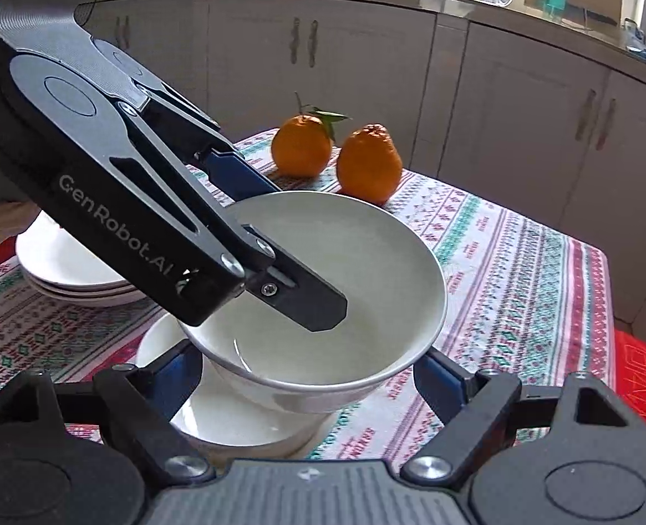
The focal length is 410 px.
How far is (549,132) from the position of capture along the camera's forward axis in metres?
0.92

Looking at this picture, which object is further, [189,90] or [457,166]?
[189,90]

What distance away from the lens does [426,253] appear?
16.9cm

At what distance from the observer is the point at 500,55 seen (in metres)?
0.88

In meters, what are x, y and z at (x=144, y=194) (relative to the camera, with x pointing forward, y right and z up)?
(0.081, -0.038, 0.014)

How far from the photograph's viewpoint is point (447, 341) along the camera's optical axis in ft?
1.09

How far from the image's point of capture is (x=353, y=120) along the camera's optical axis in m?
1.16

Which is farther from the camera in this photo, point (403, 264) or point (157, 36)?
point (157, 36)

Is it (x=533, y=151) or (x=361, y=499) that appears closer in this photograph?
(x=361, y=499)

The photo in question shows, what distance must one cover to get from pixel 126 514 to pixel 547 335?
1.269 feet

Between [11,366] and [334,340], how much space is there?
10.18 inches

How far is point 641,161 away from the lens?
0.81m

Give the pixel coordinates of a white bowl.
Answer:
(323, 271)

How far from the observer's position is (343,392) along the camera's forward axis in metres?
0.12

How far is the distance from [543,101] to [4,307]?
1126 mm

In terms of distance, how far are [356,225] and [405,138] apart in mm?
1013

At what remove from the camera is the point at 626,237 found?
92.7 cm

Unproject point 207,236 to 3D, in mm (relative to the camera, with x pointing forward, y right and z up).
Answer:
(92, -26, 6)
